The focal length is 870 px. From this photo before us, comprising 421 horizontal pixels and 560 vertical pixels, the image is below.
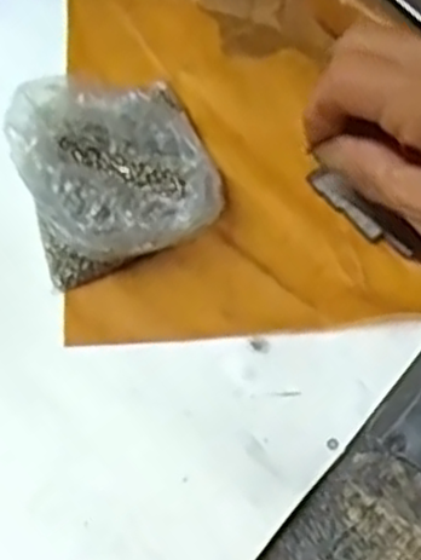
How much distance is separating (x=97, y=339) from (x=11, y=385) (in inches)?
1.51

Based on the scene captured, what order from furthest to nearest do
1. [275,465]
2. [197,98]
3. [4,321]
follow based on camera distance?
[197,98]
[4,321]
[275,465]

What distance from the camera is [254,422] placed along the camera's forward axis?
324mm

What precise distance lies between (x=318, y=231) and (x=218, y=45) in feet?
0.336

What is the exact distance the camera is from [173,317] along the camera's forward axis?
0.348m

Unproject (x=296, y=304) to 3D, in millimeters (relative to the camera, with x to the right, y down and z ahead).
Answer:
(35, 10, 347)

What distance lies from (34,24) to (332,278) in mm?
184

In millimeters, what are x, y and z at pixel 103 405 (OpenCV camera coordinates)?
(-41, 49, 332)

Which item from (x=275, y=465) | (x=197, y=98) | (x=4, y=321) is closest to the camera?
(x=275, y=465)

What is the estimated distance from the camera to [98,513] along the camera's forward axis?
1.023ft

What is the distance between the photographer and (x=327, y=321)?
343 mm

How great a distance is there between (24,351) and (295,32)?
188mm

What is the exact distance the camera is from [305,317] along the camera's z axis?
344mm

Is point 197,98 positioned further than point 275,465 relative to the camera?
Yes

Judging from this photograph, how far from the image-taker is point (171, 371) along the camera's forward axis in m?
0.335

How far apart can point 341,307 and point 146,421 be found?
9.0 centimetres

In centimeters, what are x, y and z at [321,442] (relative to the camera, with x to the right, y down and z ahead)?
(4.2, 6.1, 31.9)

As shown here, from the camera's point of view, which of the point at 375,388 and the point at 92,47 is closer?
the point at 375,388

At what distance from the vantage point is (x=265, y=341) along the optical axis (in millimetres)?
341

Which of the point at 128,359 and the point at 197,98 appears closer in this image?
the point at 128,359

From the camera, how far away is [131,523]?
1.012 feet

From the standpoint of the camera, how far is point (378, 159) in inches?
12.26

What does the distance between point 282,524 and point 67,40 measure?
0.239 m
